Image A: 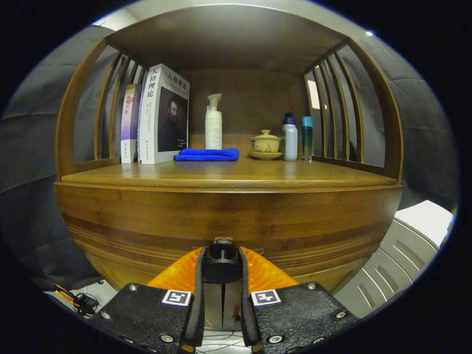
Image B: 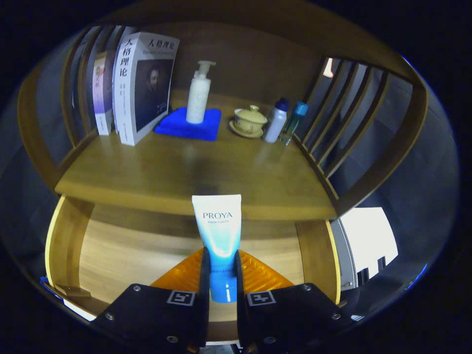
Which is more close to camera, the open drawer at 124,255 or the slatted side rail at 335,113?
The open drawer

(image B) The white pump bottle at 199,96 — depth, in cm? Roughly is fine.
30 cm

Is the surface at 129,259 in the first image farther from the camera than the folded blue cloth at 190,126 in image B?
No

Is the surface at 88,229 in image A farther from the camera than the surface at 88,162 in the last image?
No

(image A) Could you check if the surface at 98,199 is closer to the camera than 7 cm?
No

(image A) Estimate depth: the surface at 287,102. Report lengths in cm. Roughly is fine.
47 cm

